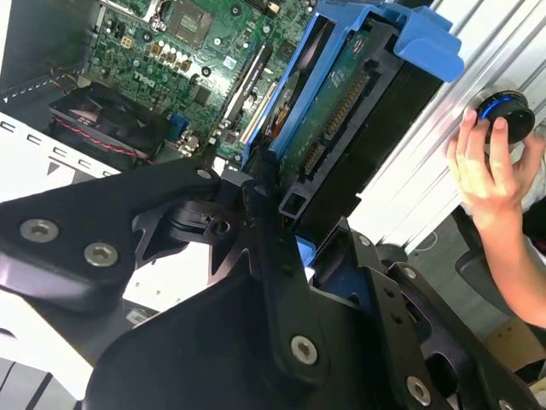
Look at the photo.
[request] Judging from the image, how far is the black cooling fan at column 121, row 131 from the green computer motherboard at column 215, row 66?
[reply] 14.4 centimetres
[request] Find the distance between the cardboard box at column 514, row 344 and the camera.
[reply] 185.0 centimetres
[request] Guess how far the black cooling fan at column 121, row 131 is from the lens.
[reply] 32.0 centimetres
